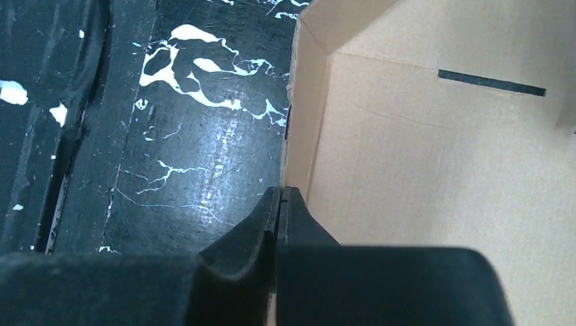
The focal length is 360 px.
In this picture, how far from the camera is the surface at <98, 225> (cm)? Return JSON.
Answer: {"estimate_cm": 21.0}
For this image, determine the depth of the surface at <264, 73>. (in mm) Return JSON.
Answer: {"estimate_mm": 197}
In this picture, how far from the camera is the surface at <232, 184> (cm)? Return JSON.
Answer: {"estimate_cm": 20.2}
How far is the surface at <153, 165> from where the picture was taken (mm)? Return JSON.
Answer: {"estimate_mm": 203}
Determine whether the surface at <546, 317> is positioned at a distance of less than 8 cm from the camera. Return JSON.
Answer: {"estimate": false}
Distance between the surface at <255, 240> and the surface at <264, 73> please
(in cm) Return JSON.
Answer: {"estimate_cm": 12.9}
